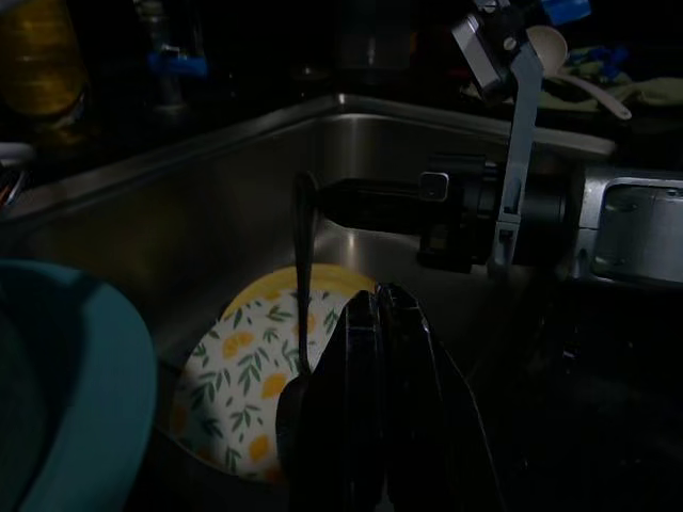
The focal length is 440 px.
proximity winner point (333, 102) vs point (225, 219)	Point (225, 219).
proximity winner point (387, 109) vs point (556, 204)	Point (556, 204).
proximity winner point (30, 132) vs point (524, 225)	Point (524, 225).
